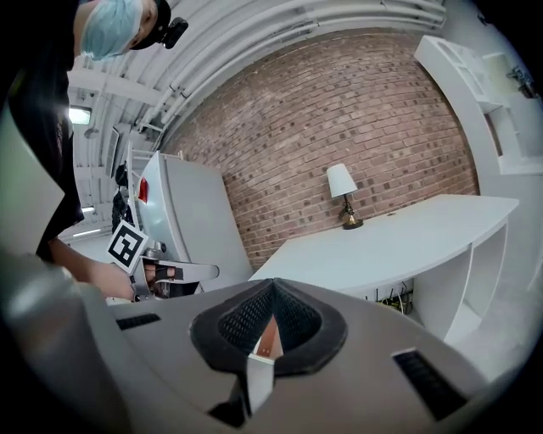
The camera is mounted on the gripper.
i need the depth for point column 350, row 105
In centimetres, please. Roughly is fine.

about 67 cm

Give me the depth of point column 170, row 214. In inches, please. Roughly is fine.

about 23 in

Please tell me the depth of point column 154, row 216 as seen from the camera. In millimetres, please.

about 625 mm

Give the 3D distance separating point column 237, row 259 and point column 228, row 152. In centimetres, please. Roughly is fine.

about 97 cm

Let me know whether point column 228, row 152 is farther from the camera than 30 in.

yes

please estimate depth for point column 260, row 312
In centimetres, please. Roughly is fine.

about 8 cm

